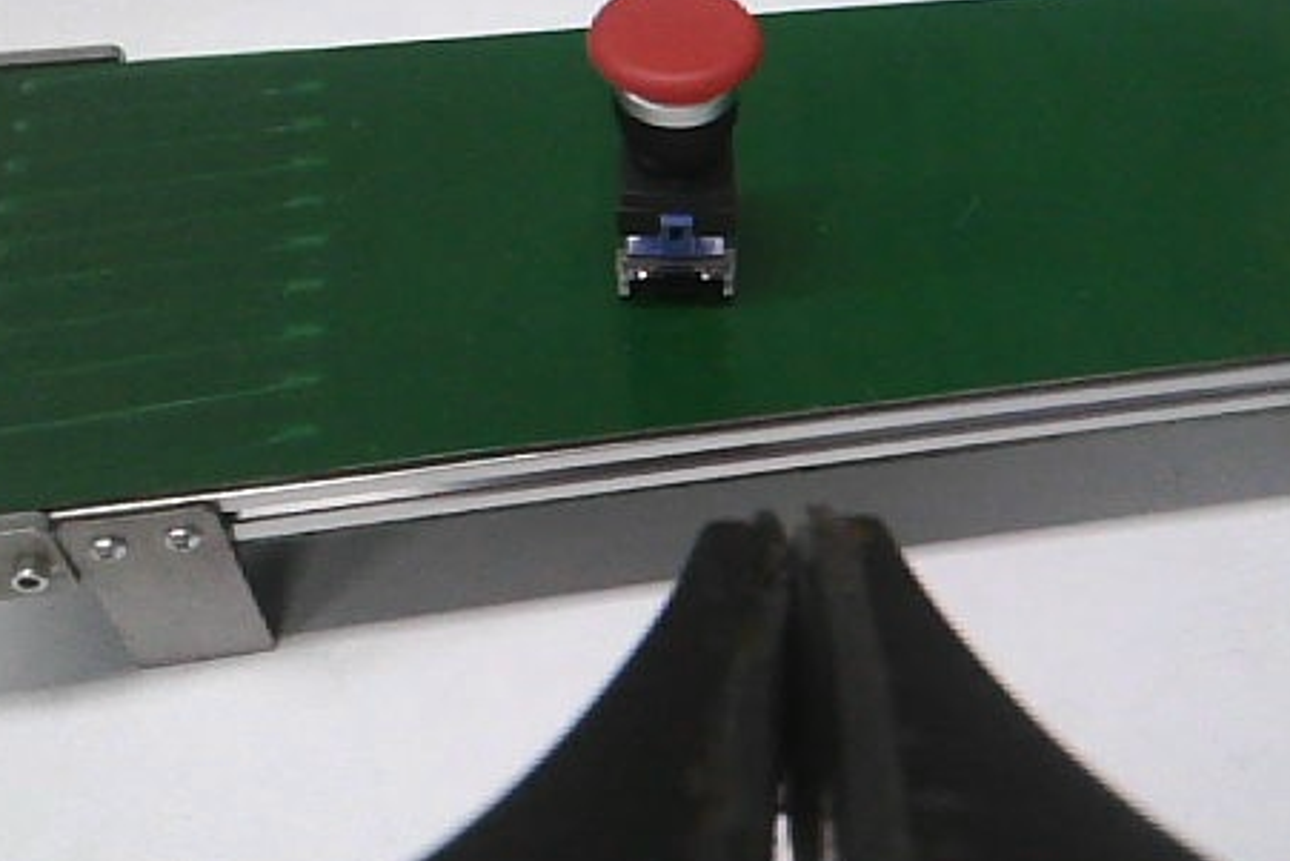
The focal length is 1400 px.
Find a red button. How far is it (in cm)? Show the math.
Position in the image: (676, 41)
Opposite edges: (598, 16), (752, 68)
Apparent size = √((752 - 598)² + (68 - 16)²) = 163 px
Real size ≈ 3.5 cm
Depth = focal length × real size / apparent size = 1400 × 3.5 / 163 = 30.1 cm
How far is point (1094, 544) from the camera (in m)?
0.397
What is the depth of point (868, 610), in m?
0.100
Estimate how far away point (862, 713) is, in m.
0.085
